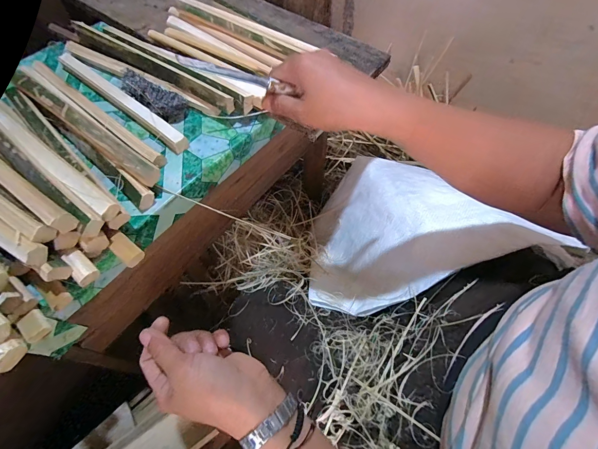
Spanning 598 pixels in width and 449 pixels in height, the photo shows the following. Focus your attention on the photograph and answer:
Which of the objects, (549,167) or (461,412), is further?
(549,167)

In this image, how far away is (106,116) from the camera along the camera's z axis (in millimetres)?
407

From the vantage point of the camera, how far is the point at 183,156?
1.298 feet

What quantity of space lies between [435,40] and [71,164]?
68.6 cm

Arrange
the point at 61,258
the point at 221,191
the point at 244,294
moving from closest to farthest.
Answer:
the point at 61,258 < the point at 221,191 < the point at 244,294

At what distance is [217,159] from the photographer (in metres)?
0.39

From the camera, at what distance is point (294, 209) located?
0.79 meters

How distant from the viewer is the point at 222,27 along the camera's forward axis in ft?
1.51

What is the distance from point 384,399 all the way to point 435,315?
0.11 metres

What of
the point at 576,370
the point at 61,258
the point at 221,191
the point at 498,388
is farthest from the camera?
the point at 221,191

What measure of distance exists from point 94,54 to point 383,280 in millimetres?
583

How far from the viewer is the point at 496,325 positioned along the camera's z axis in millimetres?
324

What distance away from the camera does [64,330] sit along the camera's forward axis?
337 millimetres

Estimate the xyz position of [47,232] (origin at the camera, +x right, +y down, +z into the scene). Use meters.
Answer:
(-0.224, 0.007, 0.273)

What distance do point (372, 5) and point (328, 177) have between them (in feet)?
1.30

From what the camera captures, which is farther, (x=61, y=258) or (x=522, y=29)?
(x=522, y=29)

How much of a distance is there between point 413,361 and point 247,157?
337 mm

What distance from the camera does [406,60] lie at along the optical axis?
2.218 ft

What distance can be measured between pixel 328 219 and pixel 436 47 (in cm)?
42.1

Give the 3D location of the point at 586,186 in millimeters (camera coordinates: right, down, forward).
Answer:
(250, -33, 268)

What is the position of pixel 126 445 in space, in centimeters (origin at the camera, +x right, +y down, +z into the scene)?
(-22.6, 28.9, 40.2)

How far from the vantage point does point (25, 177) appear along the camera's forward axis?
0.994 feet

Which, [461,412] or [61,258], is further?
[61,258]
